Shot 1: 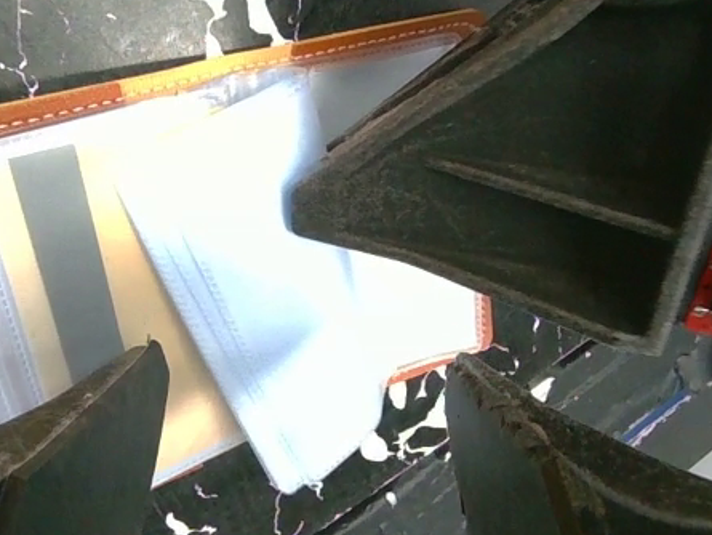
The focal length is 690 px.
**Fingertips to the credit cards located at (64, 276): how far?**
Roughly 5.5 centimetres.

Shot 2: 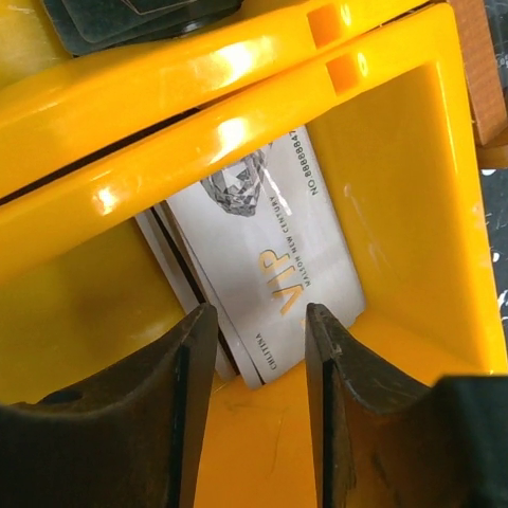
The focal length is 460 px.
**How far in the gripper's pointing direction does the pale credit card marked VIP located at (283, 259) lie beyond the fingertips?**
Approximately 2.4 centimetres.

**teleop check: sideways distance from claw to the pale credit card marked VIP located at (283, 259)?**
0.8 centimetres to the right or so.

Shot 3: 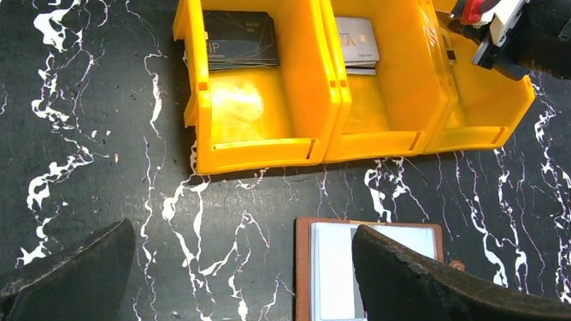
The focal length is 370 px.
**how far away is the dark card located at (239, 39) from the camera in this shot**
Looks like 36.9 centimetres.

